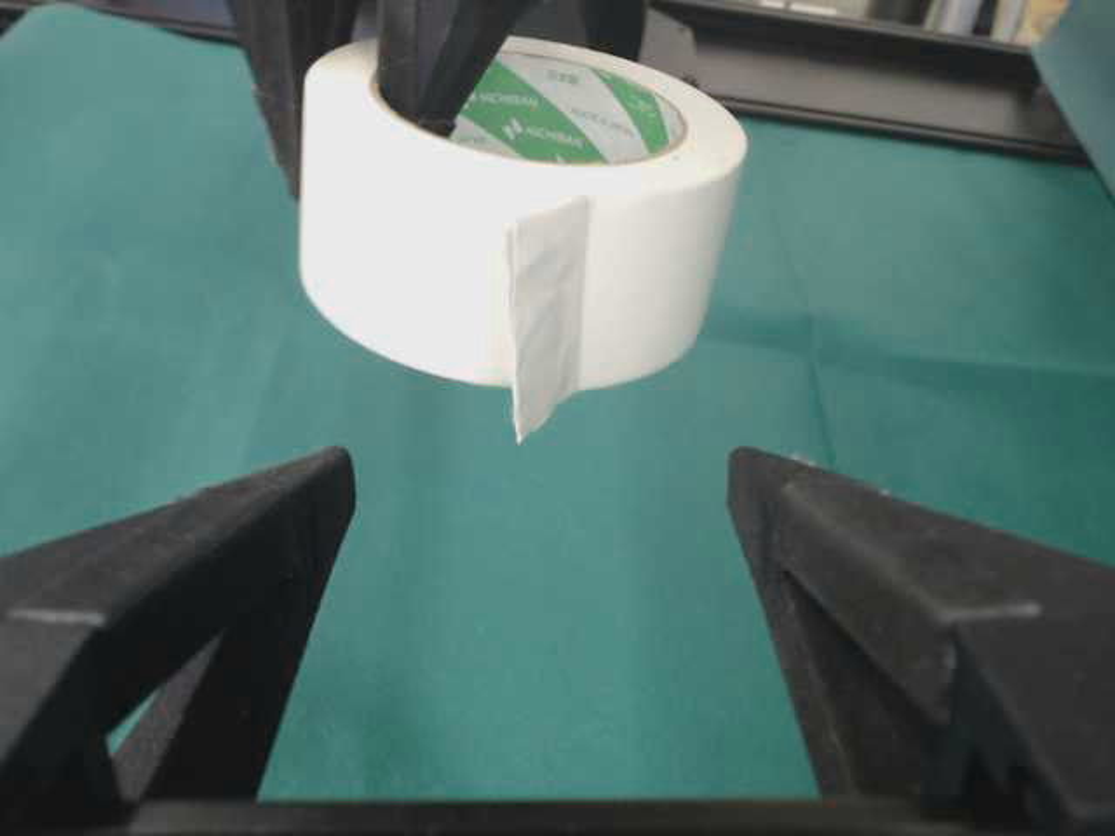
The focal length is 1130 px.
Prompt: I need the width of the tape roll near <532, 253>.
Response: roughly 9.6 cm

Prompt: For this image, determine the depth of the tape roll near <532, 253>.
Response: Roughly 22.1 cm.

